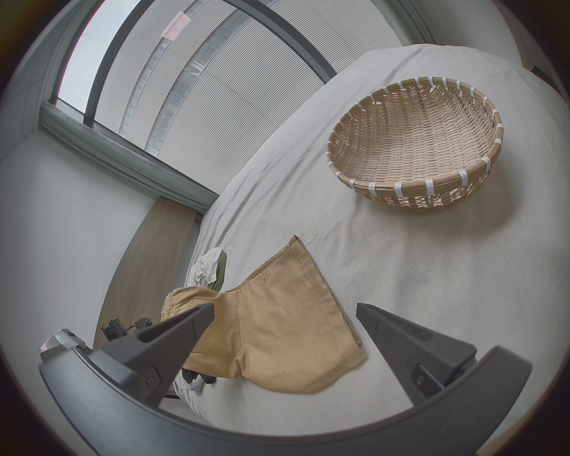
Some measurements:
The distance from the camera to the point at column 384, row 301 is 16.1 cm.
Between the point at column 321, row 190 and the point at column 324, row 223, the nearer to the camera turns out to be the point at column 324, row 223.
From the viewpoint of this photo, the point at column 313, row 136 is 48.7 cm away.
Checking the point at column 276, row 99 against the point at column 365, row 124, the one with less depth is the point at column 365, row 124.
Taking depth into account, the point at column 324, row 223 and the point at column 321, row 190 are 9.2 cm apart.
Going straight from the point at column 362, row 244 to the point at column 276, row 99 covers 120.7 cm.
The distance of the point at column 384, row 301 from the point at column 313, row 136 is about 52.8 cm.
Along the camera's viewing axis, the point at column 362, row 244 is 21.7 cm out.
